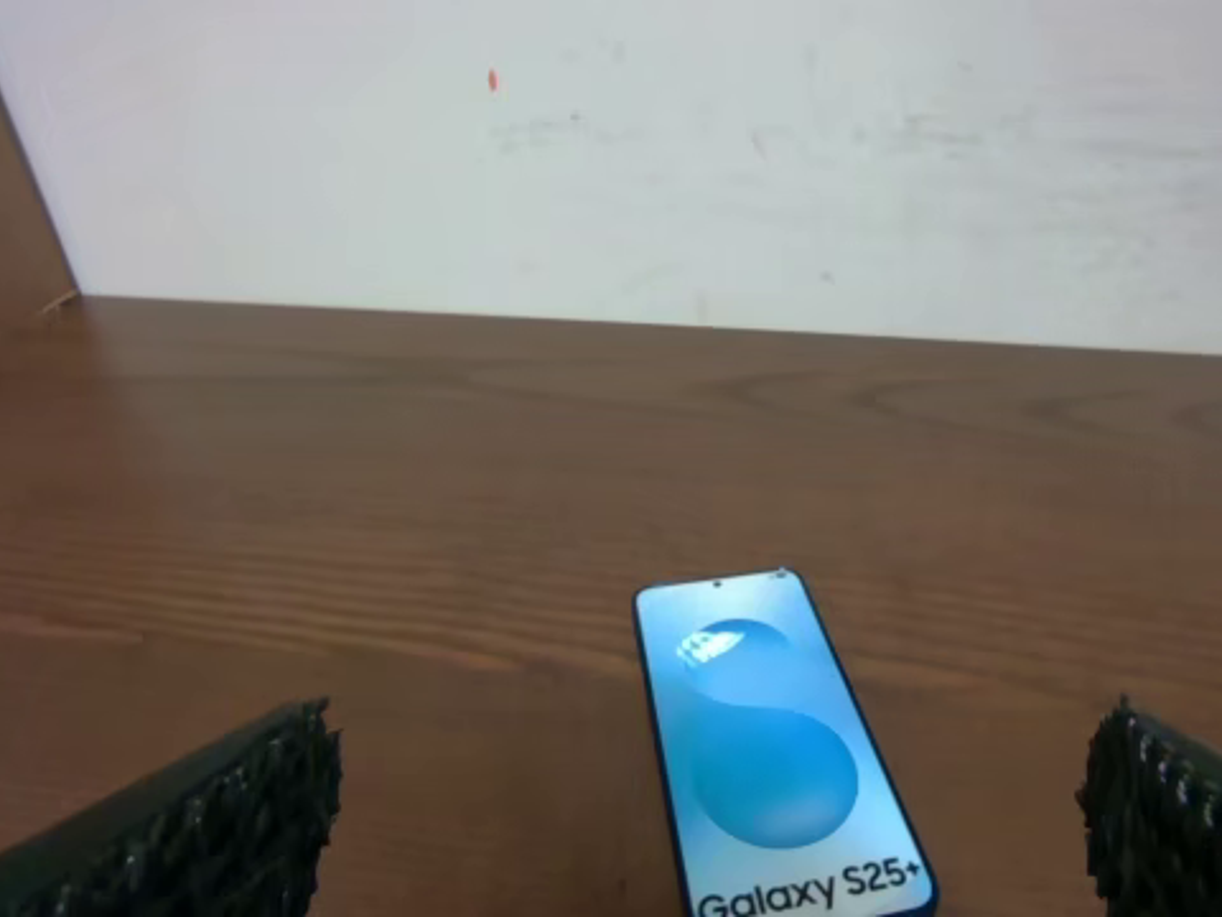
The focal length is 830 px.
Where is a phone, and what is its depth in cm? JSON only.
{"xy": [795, 839], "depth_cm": 25.7}
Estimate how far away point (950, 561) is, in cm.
38.9
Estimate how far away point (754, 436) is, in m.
0.48
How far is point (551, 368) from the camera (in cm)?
55.3
